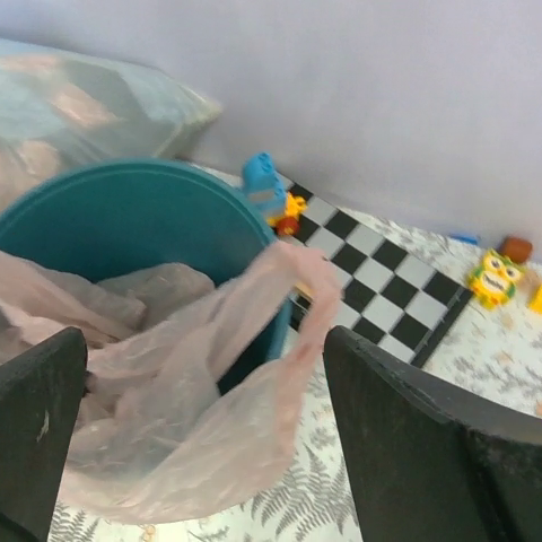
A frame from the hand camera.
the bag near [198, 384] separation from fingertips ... 119 mm.
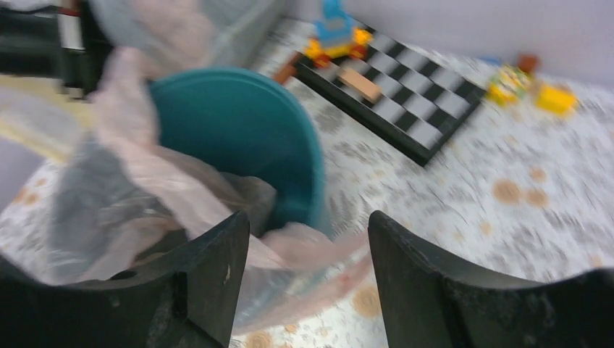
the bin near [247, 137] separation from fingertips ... 243 mm.
